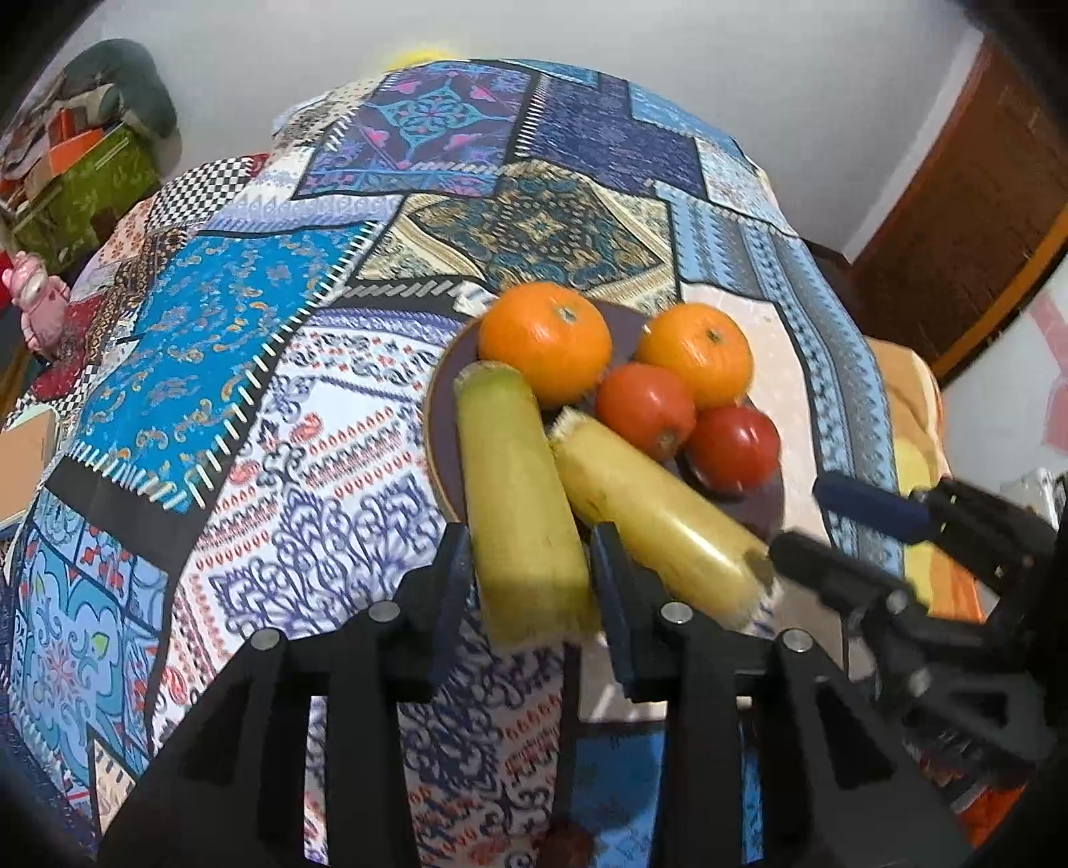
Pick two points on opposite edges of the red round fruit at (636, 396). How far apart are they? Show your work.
True span: about 4.6 cm
Endpoints: (607, 375), (689, 435)
Span in the image = sqrt((689 - 607)^2 + (435 - 375)^2) = 102 px
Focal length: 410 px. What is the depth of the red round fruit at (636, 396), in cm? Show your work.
Depth = focal length * true span / span in the image = 410 * 4.6 / 102 = 18.5 cm
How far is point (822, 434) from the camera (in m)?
0.23
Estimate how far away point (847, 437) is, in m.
0.23
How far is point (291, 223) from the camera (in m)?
0.28
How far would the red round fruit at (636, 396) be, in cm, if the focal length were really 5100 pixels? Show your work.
Depth = focal length * true span / span in the image = 5100 * 4.6 / 102 = 230.0 cm
